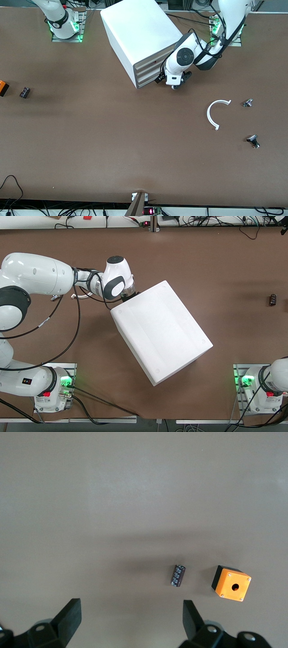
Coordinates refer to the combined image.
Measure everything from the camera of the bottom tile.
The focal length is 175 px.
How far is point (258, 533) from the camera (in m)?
0.529
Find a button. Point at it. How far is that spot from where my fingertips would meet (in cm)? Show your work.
Where the fingertips would meet: at (133, 604), depth ≈ 16.4 cm
Button: at (178, 575), depth ≈ 52.3 cm
Ahead = object depth − fingertip depth = 52.3 − 16.4 = 35.9 cm
Right of the fingertips ≈ 11.2 cm
Down from the fingertips ≈ 4.4 cm
Straight-line distance = √(ahead² + right² + down²) = √(35.9² + 11.2² + 4.4²) = 37.9 cm
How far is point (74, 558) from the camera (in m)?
0.534
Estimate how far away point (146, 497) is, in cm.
50.4
